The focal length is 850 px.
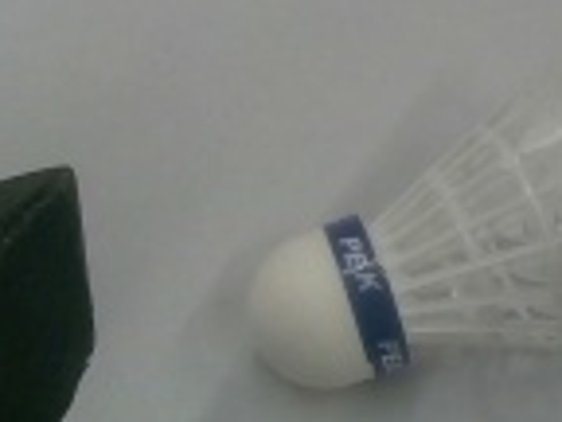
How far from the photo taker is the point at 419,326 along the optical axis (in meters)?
0.133

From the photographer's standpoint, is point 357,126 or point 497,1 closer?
point 357,126

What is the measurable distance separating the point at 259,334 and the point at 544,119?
57mm

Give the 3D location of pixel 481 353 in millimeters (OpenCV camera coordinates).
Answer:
(37, 26, 153)

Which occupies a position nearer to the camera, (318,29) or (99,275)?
(99,275)

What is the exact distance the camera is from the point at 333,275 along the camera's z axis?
131mm

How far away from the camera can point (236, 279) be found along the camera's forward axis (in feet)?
0.524

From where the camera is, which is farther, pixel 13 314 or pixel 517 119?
pixel 517 119

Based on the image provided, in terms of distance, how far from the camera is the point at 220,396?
145 millimetres

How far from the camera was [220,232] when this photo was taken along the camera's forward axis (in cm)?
16.6

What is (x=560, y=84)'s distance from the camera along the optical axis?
13.3 cm

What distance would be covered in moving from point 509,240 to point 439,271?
1.2 cm

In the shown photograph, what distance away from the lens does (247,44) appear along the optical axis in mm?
200

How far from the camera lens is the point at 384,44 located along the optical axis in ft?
0.667

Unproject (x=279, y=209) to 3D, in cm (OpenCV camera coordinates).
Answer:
(0.0, -0.1, 17.0)

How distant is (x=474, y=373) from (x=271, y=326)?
0.040m

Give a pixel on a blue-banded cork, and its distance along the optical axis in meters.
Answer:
(318,310), 0.131 meters
